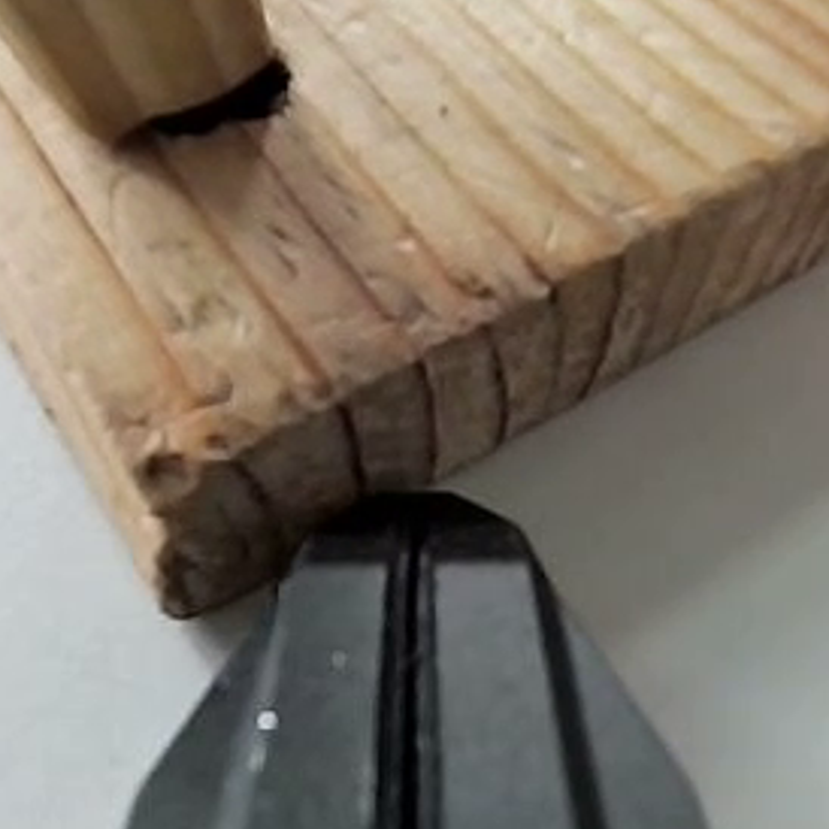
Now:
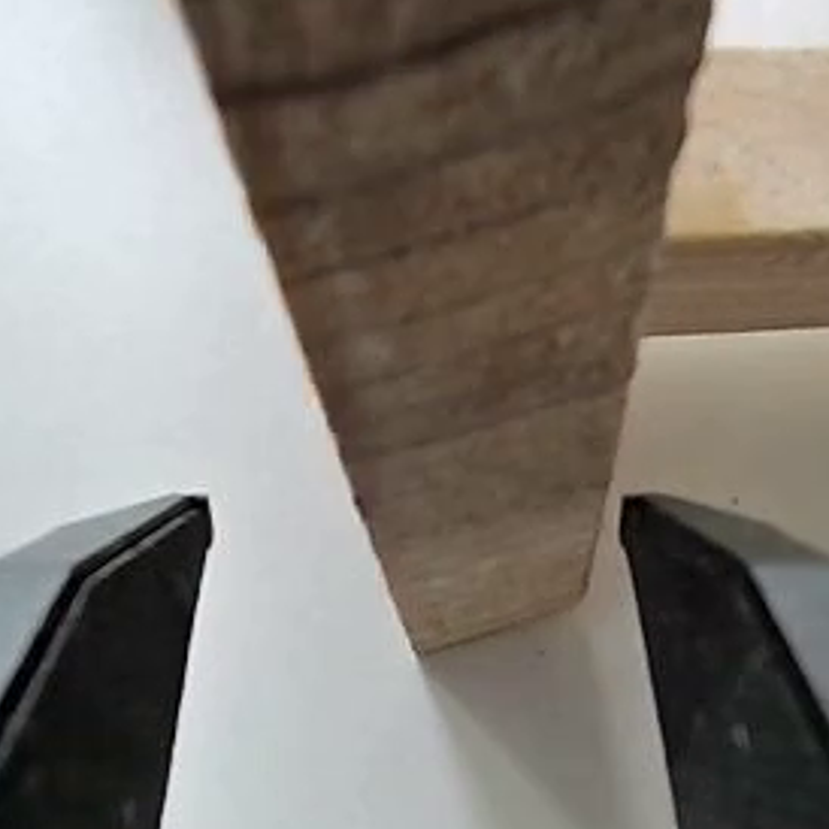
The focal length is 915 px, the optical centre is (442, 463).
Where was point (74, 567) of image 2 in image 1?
on the gripper
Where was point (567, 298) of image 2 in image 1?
moved
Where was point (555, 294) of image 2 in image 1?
moved
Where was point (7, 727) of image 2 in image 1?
on the gripper
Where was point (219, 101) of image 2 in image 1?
on the gripper
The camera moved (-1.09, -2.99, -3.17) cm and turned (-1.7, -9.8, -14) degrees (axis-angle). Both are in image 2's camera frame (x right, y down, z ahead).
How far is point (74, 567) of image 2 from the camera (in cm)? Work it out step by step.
Match in image 1: it moves with the camera, so can't triangulate
Estimated depth: about 7.5 cm
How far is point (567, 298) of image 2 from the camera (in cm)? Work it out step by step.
Match in image 1: it moved, so can't triangulate
Estimated depth: about 6.5 cm
